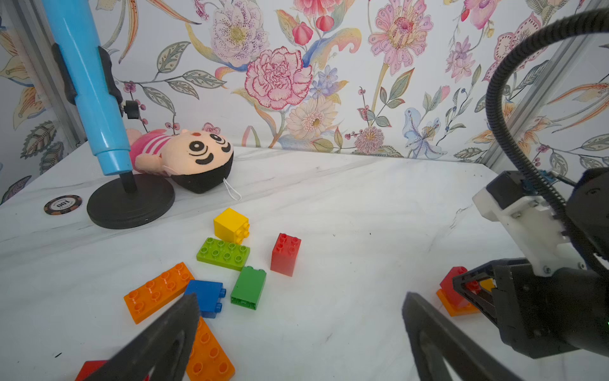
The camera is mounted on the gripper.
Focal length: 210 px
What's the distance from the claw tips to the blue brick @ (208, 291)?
About 7 inches
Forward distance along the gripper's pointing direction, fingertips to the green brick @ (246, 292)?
About 4 inches
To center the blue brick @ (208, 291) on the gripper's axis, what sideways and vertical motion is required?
Left 4 inches, down 5 inches
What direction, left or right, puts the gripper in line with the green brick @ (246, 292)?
Left
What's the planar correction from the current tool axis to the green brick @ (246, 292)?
Left 3 inches, down 5 inches
